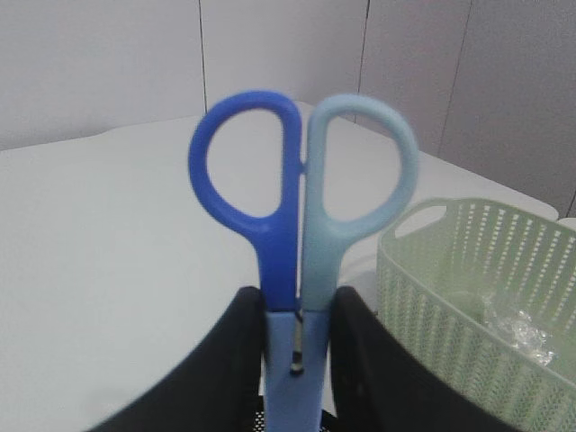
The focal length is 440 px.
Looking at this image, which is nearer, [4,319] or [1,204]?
[4,319]

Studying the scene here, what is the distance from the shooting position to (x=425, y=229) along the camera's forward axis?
15.08 inches

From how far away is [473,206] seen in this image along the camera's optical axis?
405mm

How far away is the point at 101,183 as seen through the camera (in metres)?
0.609

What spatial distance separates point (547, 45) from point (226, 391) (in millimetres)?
1217

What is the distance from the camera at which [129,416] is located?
0.212 feet

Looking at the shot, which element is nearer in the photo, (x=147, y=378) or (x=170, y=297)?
(x=147, y=378)

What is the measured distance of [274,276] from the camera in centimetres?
10.8

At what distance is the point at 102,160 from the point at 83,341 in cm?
37.9

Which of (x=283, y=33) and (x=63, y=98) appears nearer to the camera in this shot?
(x=63, y=98)

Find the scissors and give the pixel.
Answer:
[301, 180]

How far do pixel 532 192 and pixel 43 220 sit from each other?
3.705 feet

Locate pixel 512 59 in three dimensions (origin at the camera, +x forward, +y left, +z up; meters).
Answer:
(1.118, -0.560, 0.354)

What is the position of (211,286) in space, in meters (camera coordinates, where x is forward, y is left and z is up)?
(0.421, 0.073, -0.081)

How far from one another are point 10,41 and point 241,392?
77.3 cm

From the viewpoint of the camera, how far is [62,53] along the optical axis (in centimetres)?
72.0

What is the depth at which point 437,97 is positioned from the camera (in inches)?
50.05

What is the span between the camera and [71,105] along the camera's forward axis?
759mm
